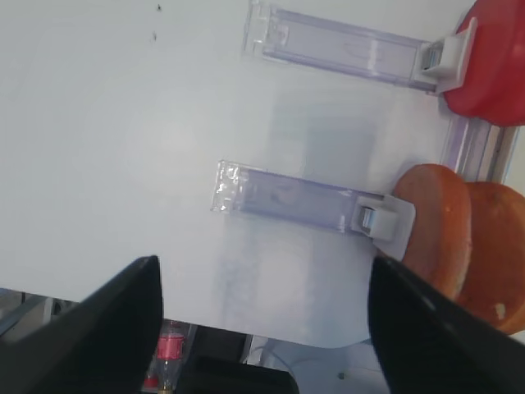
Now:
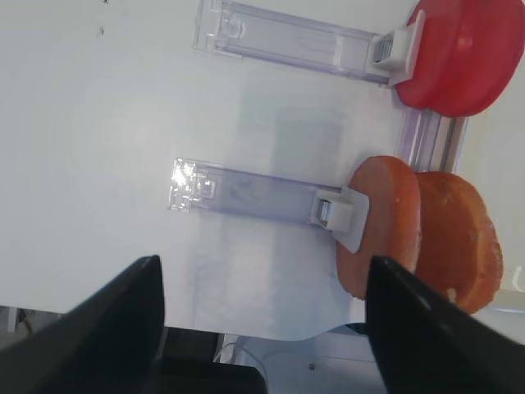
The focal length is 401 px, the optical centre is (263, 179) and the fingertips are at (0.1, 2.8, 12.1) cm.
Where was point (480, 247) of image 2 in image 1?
out of view
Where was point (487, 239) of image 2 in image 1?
out of view
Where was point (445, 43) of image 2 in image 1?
[499, 51]
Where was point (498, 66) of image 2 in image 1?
out of view
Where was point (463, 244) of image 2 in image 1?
[515, 257]
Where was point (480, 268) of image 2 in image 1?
out of view
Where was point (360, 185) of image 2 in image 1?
[405, 193]
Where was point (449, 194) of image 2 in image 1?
[499, 205]
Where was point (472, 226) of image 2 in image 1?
[523, 240]
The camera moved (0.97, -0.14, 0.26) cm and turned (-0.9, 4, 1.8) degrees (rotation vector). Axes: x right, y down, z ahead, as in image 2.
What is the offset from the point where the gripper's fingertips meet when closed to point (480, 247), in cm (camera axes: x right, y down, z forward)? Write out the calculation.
Same point in image 1: out of view, so can't triangulate
Depth ≈ 22.6 cm
Right of the camera = (x - centre x) × depth / focal length = (480 - 263) × 22.6 / 401 = 12.2 cm
Down from the camera = (y - centre y) × depth / focal length = (247 - 179) × 22.6 / 401 = 3.8 cm
From the fingertips = (right, down, depth) - fingertips = (12.2, 3.8, 22.6) - (0.1, 2.8, 12.1) = (12.1, 1.0, 10.5) cm
Between the fingers? no
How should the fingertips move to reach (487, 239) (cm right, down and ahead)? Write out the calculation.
Same point in image 1: out of view, so can't triangulate
Depth ≈ 22.7 cm
Right of the camera ≈ 12.5 cm
Down from the camera ≈ 3.3 cm
From the fingertips = (right, down, depth) - fingertips = (12.5, 3.3, 22.7) - (0.1, 2.8, 12.1) = (12.4, 0.5, 10.6) cm
Between the fingers? no
